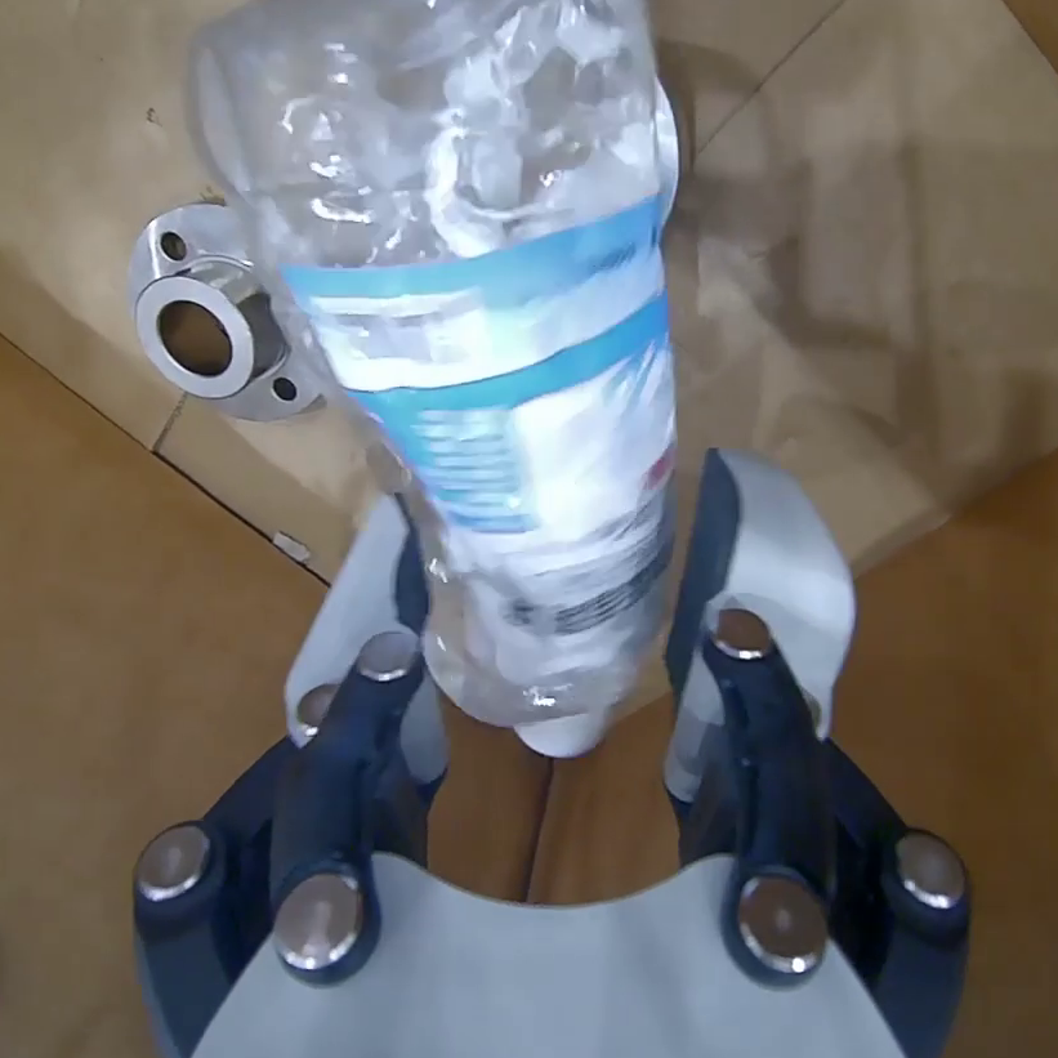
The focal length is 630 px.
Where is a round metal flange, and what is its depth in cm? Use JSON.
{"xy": [202, 315], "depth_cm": 15.5}
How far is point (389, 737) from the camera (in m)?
0.076
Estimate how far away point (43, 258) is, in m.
0.167
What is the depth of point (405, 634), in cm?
8.6
